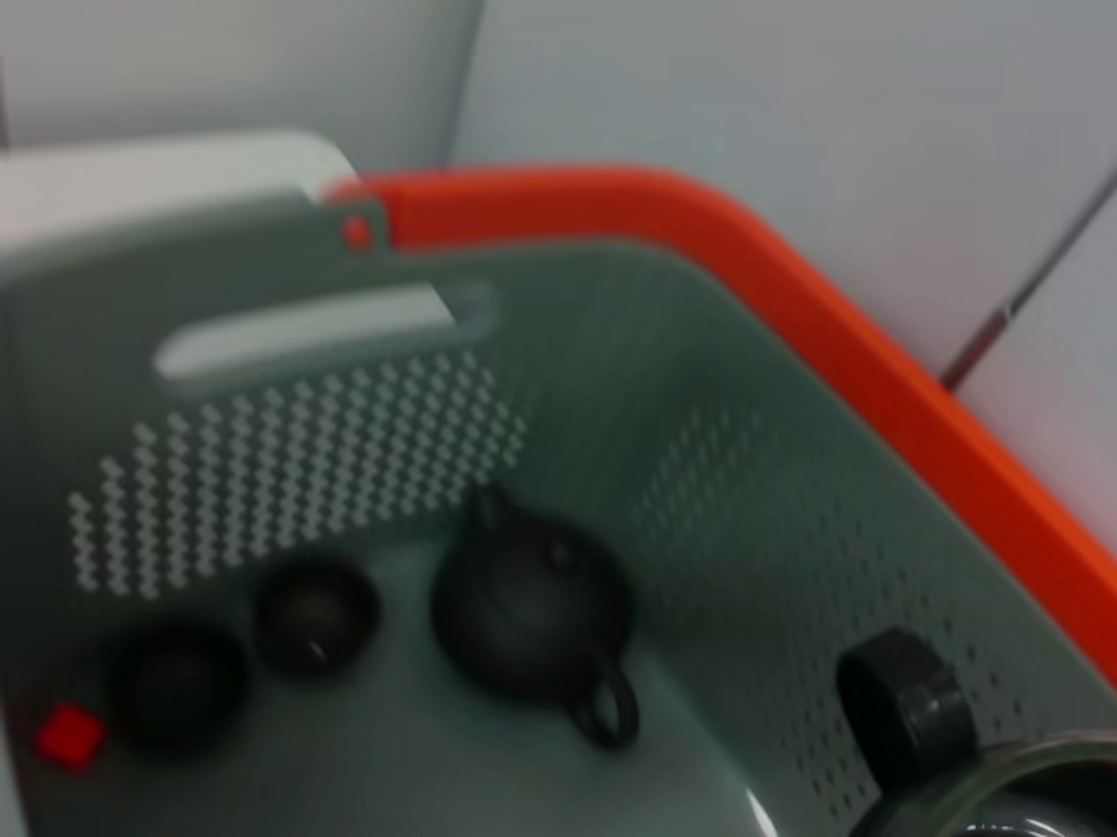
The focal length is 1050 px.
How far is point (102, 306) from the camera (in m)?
0.268
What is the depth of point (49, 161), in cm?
56.6
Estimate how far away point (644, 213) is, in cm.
35.6
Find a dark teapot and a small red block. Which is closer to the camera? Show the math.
Dark teapot: at (533, 611), depth ≈ 39.2 cm
Small red block: at (68, 734), depth ≈ 35.6 cm
Compare the depths: 35.6 < 39.2
Closer to the camera: small red block
